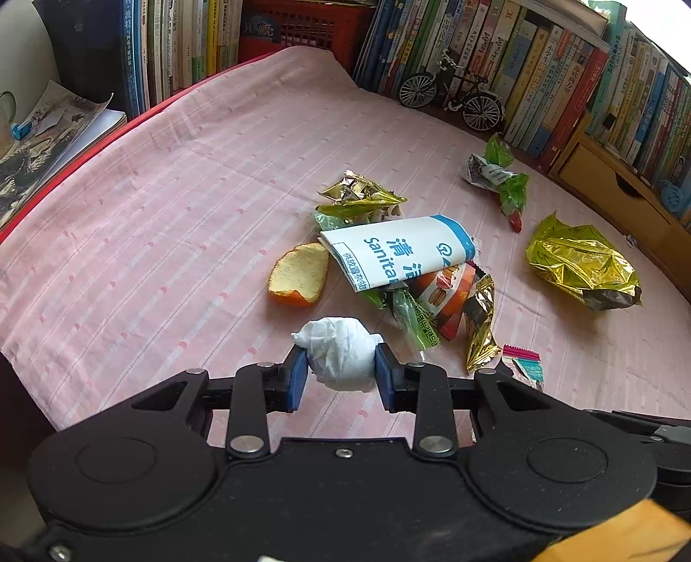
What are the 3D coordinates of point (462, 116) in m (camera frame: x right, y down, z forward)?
(0.193, -0.253, 0.456)

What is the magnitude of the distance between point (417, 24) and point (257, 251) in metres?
0.419

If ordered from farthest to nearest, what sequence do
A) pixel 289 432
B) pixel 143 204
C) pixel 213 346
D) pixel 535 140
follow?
pixel 535 140 > pixel 143 204 > pixel 213 346 > pixel 289 432

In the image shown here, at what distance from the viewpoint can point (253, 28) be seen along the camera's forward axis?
1.477 feet

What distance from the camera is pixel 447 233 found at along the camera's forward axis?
24.7 centimetres

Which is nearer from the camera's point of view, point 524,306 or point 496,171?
point 524,306

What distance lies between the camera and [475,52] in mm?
386

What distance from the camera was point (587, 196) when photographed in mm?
409

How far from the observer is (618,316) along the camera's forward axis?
0.289 metres

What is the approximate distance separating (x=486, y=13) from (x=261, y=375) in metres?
0.531

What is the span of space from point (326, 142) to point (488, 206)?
0.204 m

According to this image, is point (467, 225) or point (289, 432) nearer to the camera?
point (289, 432)

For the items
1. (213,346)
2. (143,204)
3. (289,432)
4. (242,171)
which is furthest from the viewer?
(242,171)

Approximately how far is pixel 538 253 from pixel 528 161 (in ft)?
0.819

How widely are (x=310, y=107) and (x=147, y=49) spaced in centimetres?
25.3

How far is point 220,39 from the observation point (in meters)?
0.410

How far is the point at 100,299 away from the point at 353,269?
20.9 centimetres

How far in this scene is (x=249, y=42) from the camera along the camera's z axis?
0.464 meters

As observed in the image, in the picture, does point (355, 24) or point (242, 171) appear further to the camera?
point (355, 24)

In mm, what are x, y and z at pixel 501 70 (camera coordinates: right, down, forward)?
(248, -317, 390)

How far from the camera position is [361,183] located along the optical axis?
0.280 metres

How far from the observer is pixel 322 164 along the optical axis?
1.095 ft

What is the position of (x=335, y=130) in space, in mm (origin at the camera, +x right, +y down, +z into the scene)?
(-11, -177, 376)
